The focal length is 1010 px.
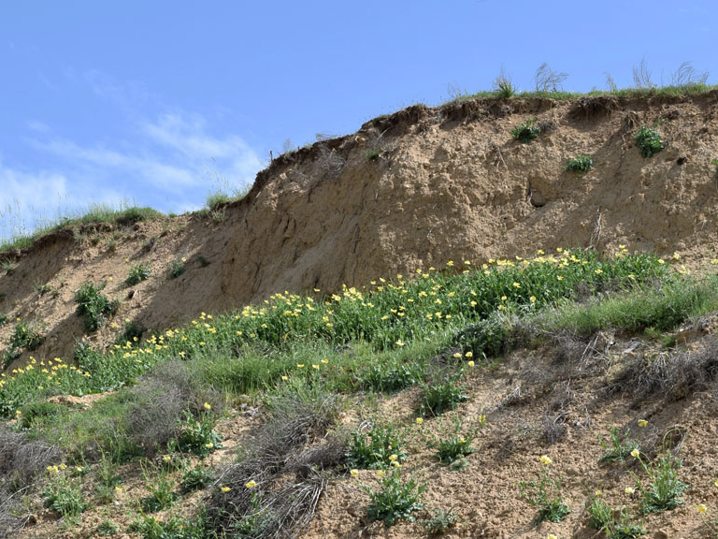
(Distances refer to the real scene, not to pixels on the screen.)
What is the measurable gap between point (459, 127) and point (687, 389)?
9909 mm

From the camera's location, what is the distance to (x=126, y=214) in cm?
2052

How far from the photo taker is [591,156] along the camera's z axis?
15092mm

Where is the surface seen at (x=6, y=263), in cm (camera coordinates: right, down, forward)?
(-730, -12, 2090)

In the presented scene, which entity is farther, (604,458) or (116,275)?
(116,275)

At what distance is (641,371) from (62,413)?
19.2ft

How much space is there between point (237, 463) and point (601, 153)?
906cm

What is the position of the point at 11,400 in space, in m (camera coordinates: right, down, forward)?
(-3.81, 1.43, 11.06)

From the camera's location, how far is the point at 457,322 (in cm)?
1062

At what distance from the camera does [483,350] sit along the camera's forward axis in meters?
8.99

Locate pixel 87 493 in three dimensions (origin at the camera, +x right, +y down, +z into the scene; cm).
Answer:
(-228, 188, 842)

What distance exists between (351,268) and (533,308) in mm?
5554

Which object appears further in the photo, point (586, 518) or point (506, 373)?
point (506, 373)

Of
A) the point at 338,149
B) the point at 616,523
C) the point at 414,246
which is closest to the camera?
the point at 616,523

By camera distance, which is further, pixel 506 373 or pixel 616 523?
pixel 506 373

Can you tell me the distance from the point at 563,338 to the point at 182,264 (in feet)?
36.3

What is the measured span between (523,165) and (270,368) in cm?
702

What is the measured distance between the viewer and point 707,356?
7.22m

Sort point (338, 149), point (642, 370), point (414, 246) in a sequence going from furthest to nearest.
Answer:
point (338, 149) > point (414, 246) > point (642, 370)

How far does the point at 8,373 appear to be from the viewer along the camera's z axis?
1735 cm

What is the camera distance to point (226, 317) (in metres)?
13.7

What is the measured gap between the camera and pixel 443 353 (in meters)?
9.17

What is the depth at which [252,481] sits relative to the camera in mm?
7314
